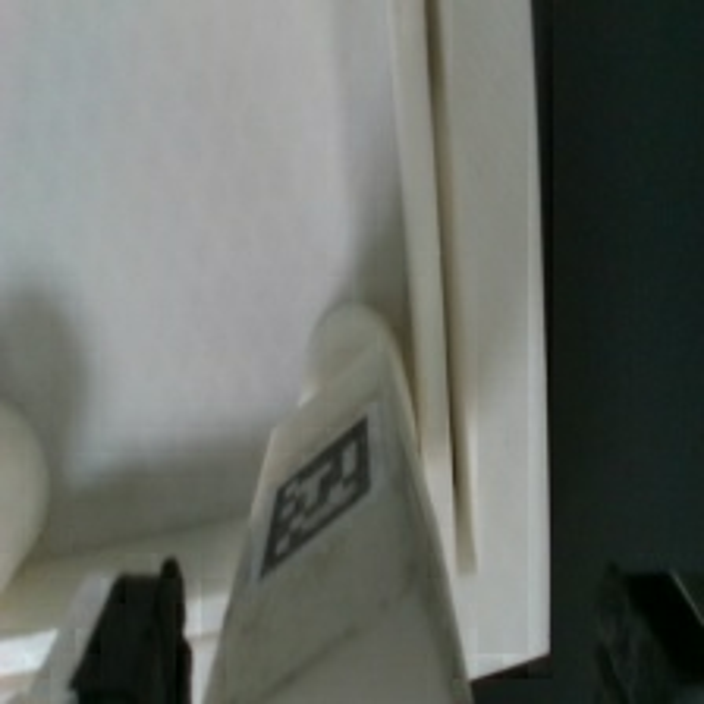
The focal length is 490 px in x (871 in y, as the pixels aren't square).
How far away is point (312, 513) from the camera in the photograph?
8.6 cm

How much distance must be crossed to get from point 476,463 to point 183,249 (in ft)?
0.295

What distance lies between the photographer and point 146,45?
136 mm

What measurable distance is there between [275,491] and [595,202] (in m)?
0.108

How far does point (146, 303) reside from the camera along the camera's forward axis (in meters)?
0.148

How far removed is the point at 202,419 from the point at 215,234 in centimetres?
3.3

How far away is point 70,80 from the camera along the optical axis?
0.137 metres

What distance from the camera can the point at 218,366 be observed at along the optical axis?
152 mm

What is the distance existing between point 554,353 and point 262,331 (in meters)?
0.091

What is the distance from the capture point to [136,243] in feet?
0.475

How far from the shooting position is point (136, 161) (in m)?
0.141

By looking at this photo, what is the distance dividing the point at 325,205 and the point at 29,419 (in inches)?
3.85

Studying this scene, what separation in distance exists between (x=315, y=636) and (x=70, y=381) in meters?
0.118

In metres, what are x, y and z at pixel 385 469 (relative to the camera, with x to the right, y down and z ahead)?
(0.005, 0.012, 0.083)

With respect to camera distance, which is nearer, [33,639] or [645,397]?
[33,639]

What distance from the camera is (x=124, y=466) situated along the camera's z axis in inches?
6.14

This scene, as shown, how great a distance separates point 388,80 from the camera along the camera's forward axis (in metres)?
0.139

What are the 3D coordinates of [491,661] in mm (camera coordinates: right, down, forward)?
(39, 51, 144)

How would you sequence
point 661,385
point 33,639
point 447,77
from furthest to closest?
point 661,385, point 33,639, point 447,77

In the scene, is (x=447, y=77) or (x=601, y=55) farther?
(x=601, y=55)

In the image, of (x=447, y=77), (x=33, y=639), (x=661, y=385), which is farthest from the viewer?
(x=661, y=385)

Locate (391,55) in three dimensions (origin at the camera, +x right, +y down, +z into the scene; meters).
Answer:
(0.009, -0.046, 0.138)

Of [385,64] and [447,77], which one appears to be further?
[385,64]
